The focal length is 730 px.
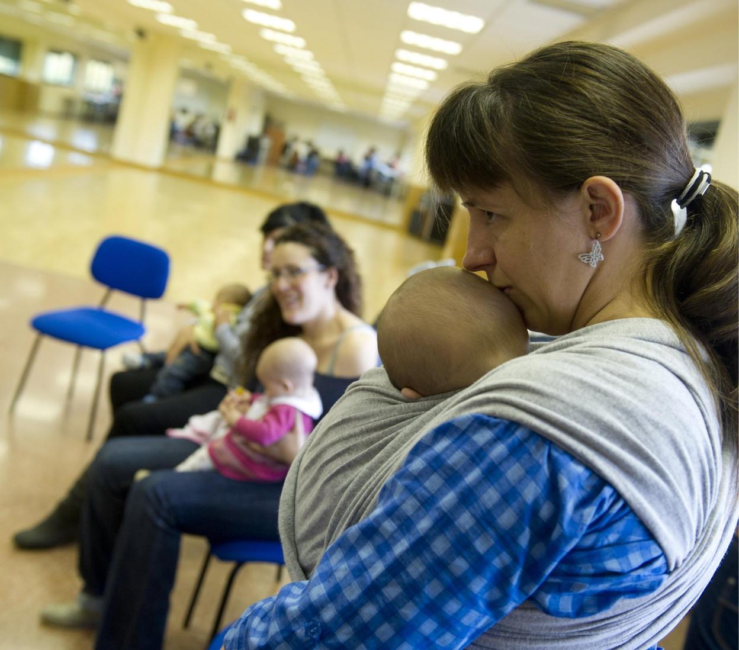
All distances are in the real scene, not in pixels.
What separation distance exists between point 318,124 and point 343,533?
1536 inches

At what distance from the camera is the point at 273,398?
2.24 m

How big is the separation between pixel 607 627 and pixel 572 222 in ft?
1.51

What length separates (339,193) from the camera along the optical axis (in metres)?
25.8

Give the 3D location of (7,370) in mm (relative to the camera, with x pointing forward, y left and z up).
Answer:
(4324, 2159, -270)

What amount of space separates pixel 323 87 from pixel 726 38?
19166mm

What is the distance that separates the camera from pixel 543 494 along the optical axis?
707mm

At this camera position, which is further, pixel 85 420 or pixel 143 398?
pixel 85 420

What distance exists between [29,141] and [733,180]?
16660 mm

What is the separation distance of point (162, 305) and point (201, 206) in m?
7.61

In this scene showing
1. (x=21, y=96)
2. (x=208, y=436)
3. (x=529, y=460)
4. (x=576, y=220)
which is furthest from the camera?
(x=21, y=96)

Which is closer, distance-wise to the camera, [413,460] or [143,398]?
[413,460]

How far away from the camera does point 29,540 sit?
9.09 feet

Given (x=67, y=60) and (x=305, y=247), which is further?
(x=67, y=60)

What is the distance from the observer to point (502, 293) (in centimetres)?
96

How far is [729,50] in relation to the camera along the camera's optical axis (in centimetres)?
550

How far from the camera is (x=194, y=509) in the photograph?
209cm

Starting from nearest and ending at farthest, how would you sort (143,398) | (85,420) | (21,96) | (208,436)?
(208,436), (143,398), (85,420), (21,96)

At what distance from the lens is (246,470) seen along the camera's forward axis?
2.18m

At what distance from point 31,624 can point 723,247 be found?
7.99 ft

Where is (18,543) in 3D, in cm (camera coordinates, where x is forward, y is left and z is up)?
(277, 134, -83)

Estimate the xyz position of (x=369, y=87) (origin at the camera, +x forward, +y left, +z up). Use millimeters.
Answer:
(19375, 8, 6337)

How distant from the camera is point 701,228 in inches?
35.3
